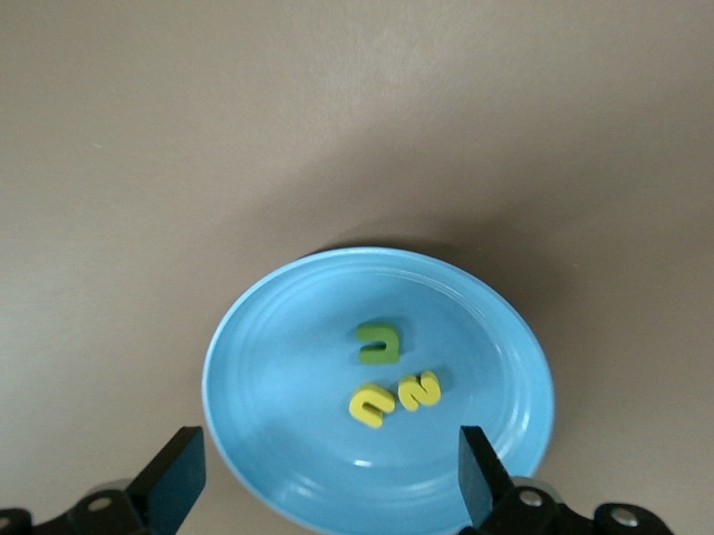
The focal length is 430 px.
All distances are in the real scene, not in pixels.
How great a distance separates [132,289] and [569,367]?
0.263m

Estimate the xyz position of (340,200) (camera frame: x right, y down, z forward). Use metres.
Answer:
(-0.010, -0.039, 0.230)

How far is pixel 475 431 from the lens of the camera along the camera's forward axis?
0.142m

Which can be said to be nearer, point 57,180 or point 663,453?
point 57,180

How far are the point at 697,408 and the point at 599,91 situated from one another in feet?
0.630

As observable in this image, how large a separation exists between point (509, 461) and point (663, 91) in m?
0.210

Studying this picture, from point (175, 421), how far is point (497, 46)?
0.963 feet

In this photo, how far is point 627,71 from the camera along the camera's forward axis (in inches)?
7.81

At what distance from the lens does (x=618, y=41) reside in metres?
0.195

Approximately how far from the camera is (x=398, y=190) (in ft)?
0.741

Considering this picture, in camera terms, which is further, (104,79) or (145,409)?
(145,409)

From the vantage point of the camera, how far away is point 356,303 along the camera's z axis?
24.4 cm

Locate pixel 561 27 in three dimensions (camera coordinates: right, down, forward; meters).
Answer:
(0.091, -0.112, 0.195)

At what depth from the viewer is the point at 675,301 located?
0.232 m

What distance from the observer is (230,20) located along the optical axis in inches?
8.12

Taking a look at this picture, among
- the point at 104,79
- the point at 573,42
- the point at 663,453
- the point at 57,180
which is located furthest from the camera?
the point at 663,453

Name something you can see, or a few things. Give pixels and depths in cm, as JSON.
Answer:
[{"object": "round blue plate", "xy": [267, 368], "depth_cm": 26.4}]

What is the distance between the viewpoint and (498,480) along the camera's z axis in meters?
0.115
